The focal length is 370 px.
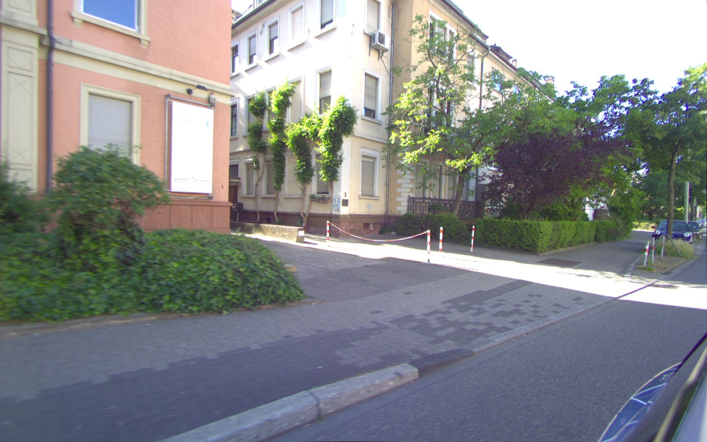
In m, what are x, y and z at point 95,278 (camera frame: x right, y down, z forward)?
(-3.30, 0.77, 4.77)

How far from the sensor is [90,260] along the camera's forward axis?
498 centimetres

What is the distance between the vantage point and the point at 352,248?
41.5 feet

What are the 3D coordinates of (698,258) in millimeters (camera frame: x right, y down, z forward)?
(13938, 1595, 14573)

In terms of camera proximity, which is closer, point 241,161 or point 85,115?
point 85,115

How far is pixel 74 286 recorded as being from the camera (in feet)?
14.3

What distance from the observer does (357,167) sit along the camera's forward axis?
55.6ft

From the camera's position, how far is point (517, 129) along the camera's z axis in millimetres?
15222

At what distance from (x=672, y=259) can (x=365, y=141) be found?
1282 cm

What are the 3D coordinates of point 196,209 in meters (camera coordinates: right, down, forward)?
(-4.83, -0.23, 11.61)

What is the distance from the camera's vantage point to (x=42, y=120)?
29.1 feet

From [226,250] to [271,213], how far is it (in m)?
14.8

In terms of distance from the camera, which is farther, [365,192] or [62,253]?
[365,192]

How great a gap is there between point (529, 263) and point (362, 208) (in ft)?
27.1

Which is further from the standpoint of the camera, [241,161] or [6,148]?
[241,161]

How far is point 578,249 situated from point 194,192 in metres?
15.2

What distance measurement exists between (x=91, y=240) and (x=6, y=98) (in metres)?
5.62

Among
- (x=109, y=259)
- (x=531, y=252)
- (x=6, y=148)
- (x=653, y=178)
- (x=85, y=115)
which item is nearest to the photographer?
(x=109, y=259)

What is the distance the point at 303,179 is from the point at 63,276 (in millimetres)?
13311

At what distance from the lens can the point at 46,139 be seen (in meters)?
8.95

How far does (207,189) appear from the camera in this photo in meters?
11.6

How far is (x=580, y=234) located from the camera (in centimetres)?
1650

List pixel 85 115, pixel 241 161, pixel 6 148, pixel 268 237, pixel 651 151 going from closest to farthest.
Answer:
pixel 6 148, pixel 85 115, pixel 268 237, pixel 651 151, pixel 241 161
